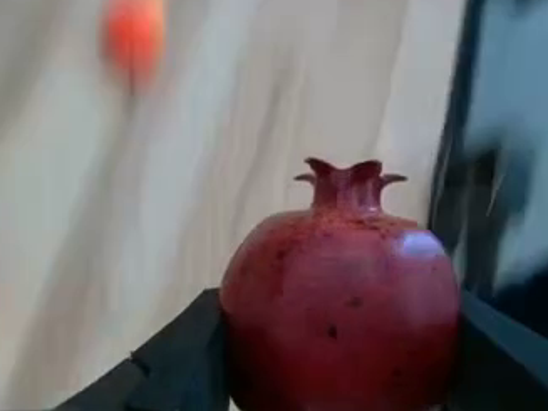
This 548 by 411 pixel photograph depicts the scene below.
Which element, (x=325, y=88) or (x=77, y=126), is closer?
(x=77, y=126)

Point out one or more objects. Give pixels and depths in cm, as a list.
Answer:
- small crown [347,192]: 10.0 cm

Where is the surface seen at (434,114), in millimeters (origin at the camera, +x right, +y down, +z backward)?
(104, -58, -347)

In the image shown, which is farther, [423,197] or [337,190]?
[423,197]

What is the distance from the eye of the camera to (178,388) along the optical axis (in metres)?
0.067

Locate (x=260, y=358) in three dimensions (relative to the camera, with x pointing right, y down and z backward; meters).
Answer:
(-0.002, 0.025, -0.087)

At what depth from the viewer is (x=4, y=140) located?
0.234 metres

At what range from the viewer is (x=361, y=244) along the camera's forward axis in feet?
0.292

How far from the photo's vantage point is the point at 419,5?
0.365 m

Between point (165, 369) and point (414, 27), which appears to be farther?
point (414, 27)

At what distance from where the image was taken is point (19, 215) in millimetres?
230

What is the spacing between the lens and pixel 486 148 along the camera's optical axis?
0.301 metres

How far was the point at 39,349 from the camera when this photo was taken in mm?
222

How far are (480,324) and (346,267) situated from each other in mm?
24

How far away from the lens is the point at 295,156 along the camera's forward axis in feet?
0.970

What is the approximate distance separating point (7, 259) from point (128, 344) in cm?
6.1

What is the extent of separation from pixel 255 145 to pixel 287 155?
19mm

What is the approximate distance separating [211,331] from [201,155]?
19.4cm
